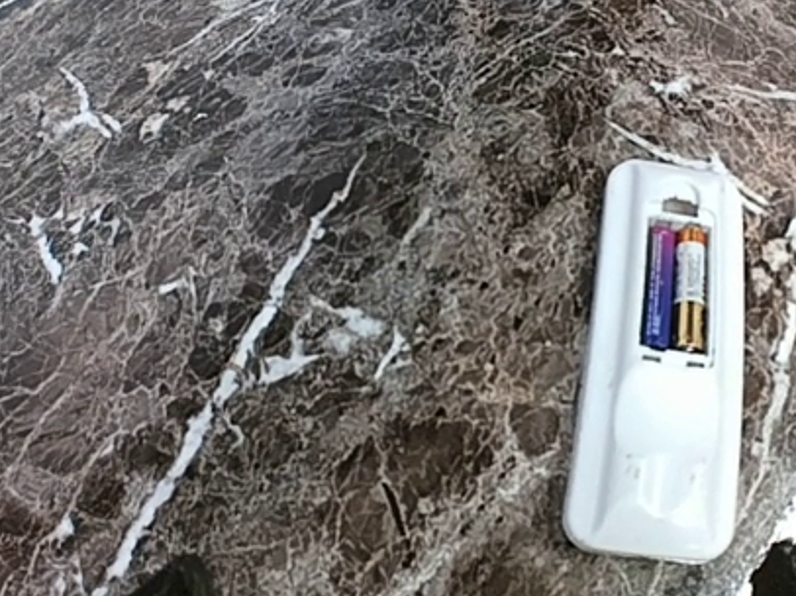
Relative to the blue-purple battery @ x=659, y=275, the gripper is on the left.
The gripper backs away from the gold battery @ x=695, y=240 by moving to the left.
